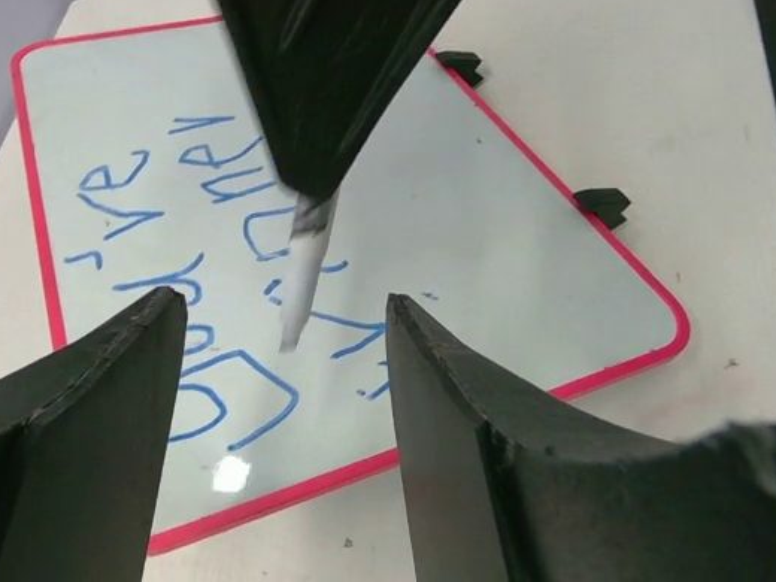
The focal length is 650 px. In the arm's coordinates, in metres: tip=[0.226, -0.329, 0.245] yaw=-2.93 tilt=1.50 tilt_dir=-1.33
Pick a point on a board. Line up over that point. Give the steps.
Board: pixel (163, 205)
Going straight down, the gripper lands at: (485, 506)
Error right in the picture ≈ -0.118 m
Error up in the picture ≈ 0.131 m
Picture right, in the arm's axes = (cos(yaw), sin(yaw)) = (cos(-2.93), sin(-2.93)) = (-0.978, -0.210)
Picture up, in the arm's axes = (-sin(yaw), cos(yaw)) = (0.210, -0.978)
Move = error right × picture right + error up × picture up = -0.118 × (-0.978, -0.210) + 0.131 × (0.210, -0.978) = (0.143, -0.103) m
New position = tip + move = (0.226, -0.329) + (0.143, -0.103) = (0.369, -0.432) m
Length of the move = √(0.143² + (-0.103)²) = 0.176 m
Lined up already (within 0.02 m)? 0.176 ≥ 0.02, so no
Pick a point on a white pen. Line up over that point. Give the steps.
White pen: pixel (312, 215)
Going straight down, the gripper lands at: (485, 506)
Error right in the picture ≈ 0.010 m (measured in the arm's xy plane; from this camera angle, the point appears left of the landing spot)
Error up in the picture ≈ 0.020 m
Picture right, in the arm's axes = (cos(yaw), sin(yaw)) = (cos(-2.93), sin(-2.93)) = (-0.978, -0.210)
Picture up, in the arm's axes = (-sin(yaw), cos(yaw)) = (0.210, -0.978)
Move = error right × picture right + error up × picture up = 0.010 × (-0.978, -0.210) + 0.020 × (0.210, -0.978) = (-0.006, -0.022) m
New position = tip + move = (0.226, -0.329) + (-0.006, -0.022) = (0.220, -0.351) m
Length of the move = √((-0.006)² + (-0.022)²) = 0.023 m
Lined up already (within 0.02 m)? 0.023 ≥ 0.02, so no
